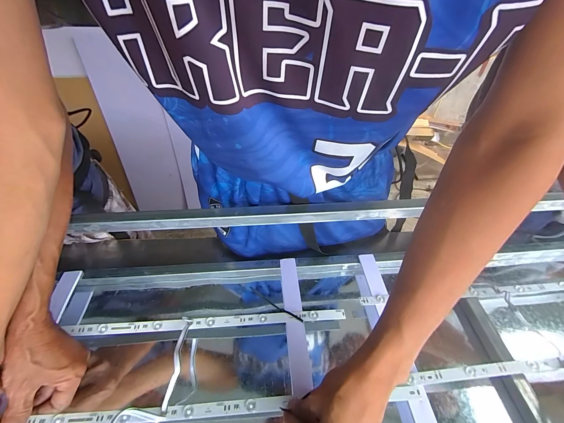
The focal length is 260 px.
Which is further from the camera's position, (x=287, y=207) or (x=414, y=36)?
(x=287, y=207)

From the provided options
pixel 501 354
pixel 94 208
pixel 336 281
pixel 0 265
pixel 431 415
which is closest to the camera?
pixel 0 265

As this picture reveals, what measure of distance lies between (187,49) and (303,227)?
1.004 ft

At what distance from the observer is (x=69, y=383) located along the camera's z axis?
0.325 meters

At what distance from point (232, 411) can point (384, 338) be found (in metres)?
0.211

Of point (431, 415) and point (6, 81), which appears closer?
point (6, 81)

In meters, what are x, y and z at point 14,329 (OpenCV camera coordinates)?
(-0.295, 0.130, 0.291)

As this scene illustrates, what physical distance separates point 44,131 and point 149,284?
32.4cm

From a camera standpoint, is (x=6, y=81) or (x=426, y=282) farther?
(x=426, y=282)

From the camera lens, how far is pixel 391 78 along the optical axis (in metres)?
0.171

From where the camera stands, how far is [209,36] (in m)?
0.159

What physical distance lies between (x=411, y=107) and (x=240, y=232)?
31.0cm

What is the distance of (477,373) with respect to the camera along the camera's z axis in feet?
1.102

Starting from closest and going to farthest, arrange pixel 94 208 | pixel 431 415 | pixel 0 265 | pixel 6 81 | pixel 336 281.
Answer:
pixel 6 81 < pixel 0 265 < pixel 431 415 < pixel 94 208 < pixel 336 281

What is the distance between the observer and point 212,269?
0.475 meters

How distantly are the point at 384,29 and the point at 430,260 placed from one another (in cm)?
18.8

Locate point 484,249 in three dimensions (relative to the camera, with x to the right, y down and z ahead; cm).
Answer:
(17.0, 3.2, 22.2)

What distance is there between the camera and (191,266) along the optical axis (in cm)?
47.9

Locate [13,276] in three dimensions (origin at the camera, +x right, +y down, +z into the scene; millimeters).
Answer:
(-246, 60, 242)

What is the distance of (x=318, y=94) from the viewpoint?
0.191 metres

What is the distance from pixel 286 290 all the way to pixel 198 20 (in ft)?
1.219

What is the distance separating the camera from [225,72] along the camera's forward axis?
176 millimetres

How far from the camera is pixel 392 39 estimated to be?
0.149m
